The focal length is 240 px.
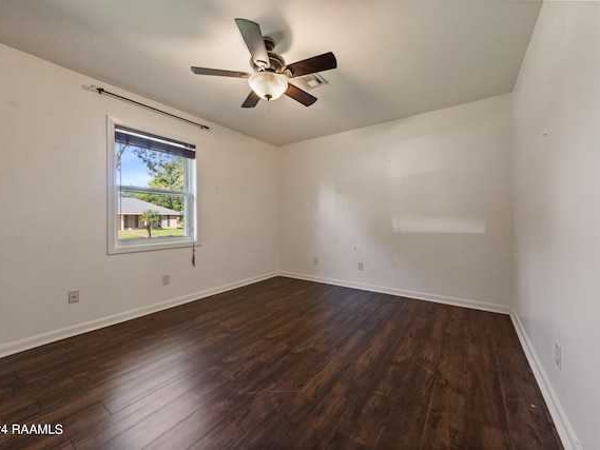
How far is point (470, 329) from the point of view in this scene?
90.6 inches

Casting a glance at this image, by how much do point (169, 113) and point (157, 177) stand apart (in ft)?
2.67

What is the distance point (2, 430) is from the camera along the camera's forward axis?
4.24 ft

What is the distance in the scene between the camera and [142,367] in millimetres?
1812

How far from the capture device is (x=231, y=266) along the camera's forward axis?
383 cm

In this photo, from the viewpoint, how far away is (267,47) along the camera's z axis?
6.27ft

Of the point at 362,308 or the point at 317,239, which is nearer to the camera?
the point at 362,308

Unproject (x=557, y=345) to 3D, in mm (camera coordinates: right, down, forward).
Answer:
(1467, 685, 1299)

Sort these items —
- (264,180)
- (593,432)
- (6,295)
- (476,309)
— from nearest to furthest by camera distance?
(593,432)
(6,295)
(476,309)
(264,180)

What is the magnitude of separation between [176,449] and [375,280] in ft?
9.72

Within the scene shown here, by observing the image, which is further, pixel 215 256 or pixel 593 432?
pixel 215 256

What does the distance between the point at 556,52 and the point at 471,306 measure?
2.58 meters

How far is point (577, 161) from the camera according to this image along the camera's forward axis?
108 cm

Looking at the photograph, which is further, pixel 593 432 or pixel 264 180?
pixel 264 180

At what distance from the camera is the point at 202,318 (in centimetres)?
266

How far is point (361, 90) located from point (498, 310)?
2.96m

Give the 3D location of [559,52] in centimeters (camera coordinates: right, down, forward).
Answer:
(147, -97, 129)

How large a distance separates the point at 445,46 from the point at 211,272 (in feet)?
12.1

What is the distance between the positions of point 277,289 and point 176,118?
109 inches

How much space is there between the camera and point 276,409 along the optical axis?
4.53 feet

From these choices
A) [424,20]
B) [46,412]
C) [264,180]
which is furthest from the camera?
[264,180]

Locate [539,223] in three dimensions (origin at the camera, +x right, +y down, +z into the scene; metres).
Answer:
(1.70, -0.01, 1.62)

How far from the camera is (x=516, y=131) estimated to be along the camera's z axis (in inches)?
93.1
